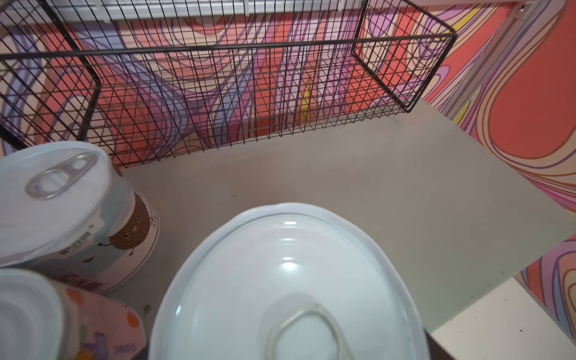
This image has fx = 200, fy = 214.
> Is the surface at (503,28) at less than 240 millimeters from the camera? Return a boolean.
false
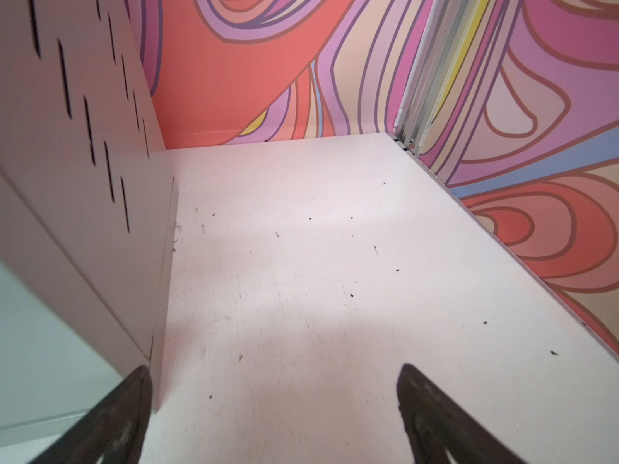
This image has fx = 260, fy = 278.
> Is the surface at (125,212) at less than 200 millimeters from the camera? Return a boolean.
true
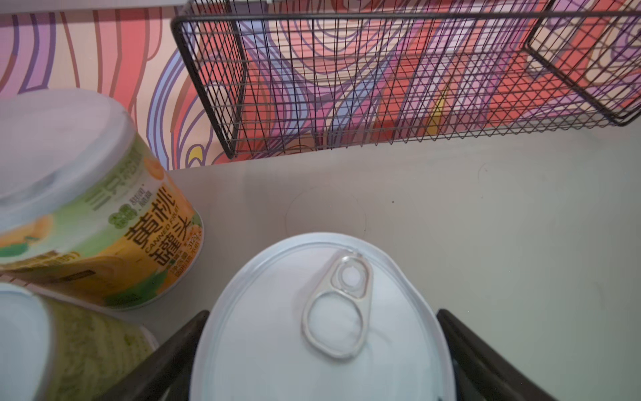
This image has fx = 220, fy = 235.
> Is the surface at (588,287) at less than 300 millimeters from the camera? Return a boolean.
true
